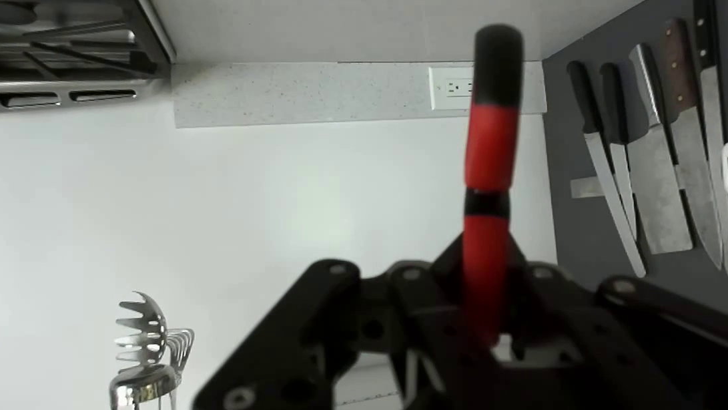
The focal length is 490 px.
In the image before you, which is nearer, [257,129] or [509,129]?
[509,129]

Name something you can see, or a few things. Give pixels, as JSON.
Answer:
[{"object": "red-and-black scissors", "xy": [492, 145]}]

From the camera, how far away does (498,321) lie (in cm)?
9.7

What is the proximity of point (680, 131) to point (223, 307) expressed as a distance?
0.77 metres

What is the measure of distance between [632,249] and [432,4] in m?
0.50

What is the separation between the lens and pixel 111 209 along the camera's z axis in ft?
2.71

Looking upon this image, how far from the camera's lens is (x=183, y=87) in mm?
827

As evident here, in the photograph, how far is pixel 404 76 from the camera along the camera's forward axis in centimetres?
90.7

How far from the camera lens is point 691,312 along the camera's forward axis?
4.19 inches

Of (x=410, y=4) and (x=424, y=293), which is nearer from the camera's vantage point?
(x=424, y=293)

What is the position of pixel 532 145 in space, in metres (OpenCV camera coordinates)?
(0.346, -0.123, 0.987)

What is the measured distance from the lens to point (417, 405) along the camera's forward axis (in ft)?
0.28

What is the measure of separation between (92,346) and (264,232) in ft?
1.09

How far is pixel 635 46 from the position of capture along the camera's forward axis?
72.9cm

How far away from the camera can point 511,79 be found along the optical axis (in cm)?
11.3

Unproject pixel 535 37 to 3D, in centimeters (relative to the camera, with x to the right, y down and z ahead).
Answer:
(29.4, -28.7, 82.3)

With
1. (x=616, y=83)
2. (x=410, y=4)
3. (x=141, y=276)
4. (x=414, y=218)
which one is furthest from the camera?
(x=414, y=218)

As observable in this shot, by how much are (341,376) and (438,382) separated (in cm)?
2.3
